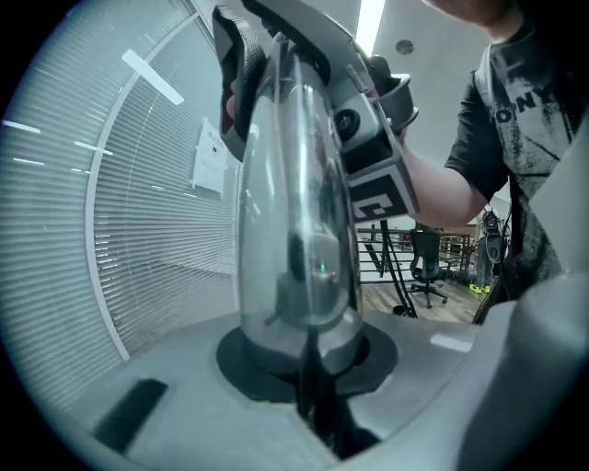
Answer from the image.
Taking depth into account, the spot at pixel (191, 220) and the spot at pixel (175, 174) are 29.6 cm apart.
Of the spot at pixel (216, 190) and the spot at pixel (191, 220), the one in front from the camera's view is the spot at pixel (191, 220).
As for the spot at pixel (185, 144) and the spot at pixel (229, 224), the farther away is the spot at pixel (229, 224).
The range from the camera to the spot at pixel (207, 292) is 89.0 cm.
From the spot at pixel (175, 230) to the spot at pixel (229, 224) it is 59.3 cm.
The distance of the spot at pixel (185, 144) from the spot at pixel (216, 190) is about 42.2 cm.
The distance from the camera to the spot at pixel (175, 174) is 58.3 cm.
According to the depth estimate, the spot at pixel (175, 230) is 62.6 cm from the camera.
